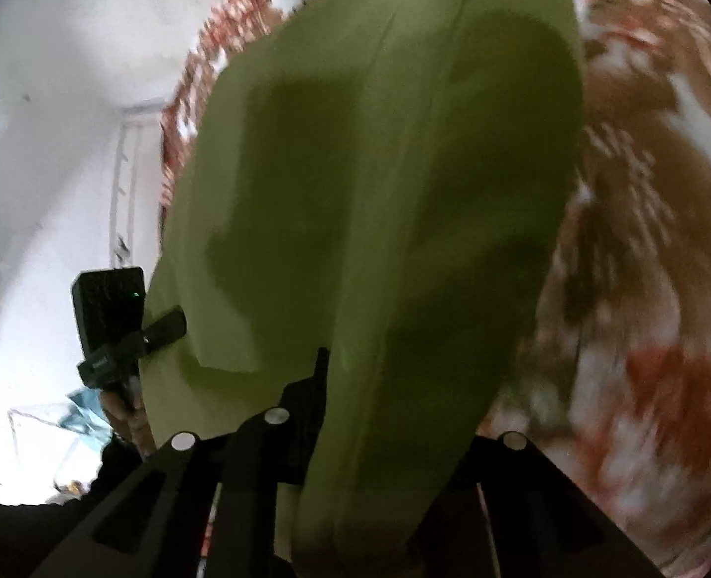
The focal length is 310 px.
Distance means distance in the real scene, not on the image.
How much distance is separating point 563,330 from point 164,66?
44.21 inches

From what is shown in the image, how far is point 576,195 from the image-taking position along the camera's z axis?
0.10 metres

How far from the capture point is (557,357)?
111 mm

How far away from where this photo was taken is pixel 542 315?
0.12 m

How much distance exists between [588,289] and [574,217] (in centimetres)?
3.1

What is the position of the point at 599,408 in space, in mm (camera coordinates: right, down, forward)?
(106, 52, 93)

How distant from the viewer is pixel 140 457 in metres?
0.19

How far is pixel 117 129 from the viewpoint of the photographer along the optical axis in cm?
82.1

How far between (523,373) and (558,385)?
0.73 inches

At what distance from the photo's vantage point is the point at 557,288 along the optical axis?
11.1cm

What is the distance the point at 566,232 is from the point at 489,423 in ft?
0.34

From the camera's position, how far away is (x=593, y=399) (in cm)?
9.6

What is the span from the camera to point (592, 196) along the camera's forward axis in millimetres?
94

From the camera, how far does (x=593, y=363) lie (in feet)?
0.32

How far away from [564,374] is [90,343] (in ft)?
1.08

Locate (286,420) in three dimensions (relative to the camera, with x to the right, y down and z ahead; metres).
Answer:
(-0.020, 0.038, 0.081)

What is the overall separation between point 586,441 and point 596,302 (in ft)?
0.21

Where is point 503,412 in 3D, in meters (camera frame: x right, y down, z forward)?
(0.075, 0.063, 0.133)
